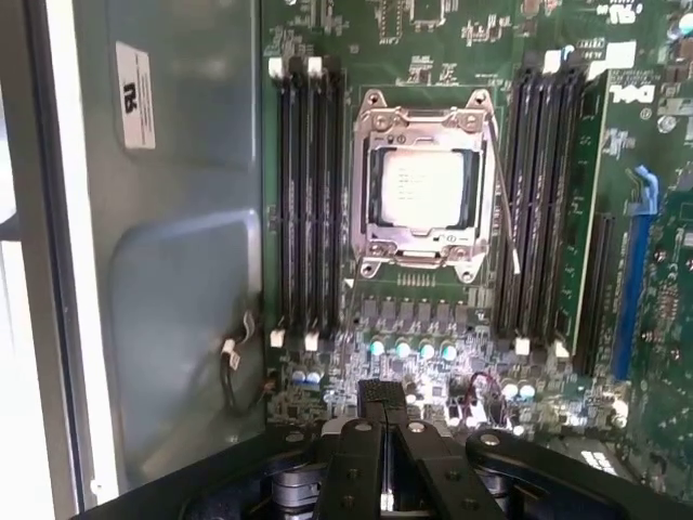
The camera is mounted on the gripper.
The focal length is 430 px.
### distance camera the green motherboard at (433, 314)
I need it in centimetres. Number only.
24.7

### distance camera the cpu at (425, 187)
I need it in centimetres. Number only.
23.0

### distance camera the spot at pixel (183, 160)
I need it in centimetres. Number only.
16.5

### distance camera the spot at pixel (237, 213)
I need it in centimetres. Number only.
22.4

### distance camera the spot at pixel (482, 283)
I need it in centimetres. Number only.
24.2

